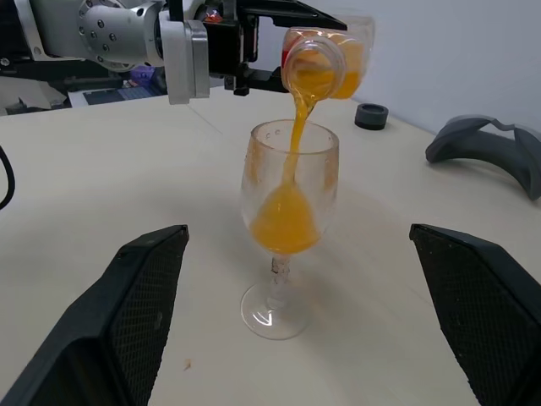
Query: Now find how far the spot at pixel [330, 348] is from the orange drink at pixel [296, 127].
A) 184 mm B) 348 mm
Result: A
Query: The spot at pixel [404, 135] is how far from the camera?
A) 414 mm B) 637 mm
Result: B
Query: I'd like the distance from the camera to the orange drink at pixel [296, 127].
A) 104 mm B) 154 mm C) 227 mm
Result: C
